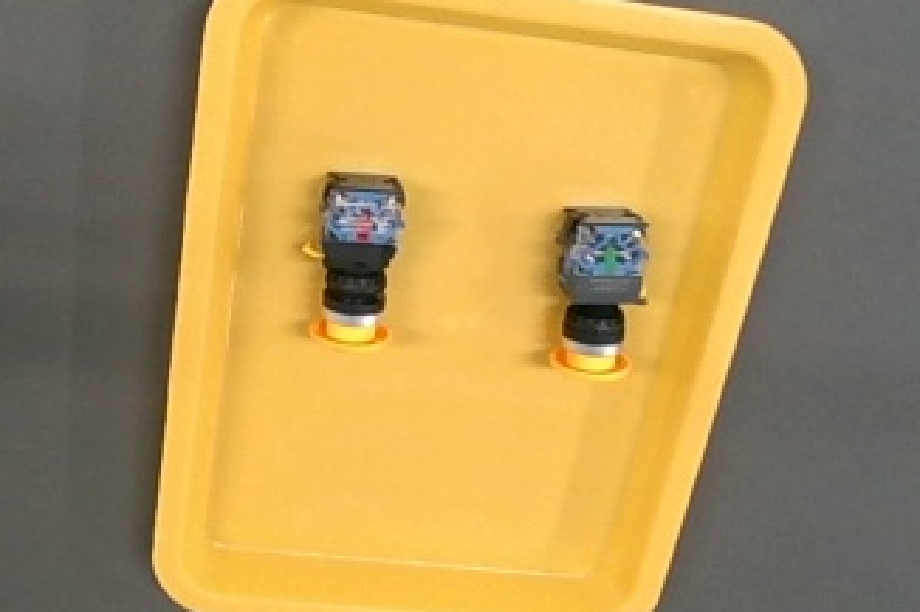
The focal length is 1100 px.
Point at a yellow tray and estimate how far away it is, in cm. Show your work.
Location: (447, 483)
Opposite edges: (181, 275), (731, 351)
Size in pixels = √((731 − 181)² + (351 − 275)²) = 555 px
Physical size ≈ 26.5 cm
Distance = focal length × physical size ÷ size in pixels = 1100 × 26.5 ÷ 555 = 52.5 cm
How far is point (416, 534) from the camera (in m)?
0.583
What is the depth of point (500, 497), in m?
0.577
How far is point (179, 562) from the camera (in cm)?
55.0
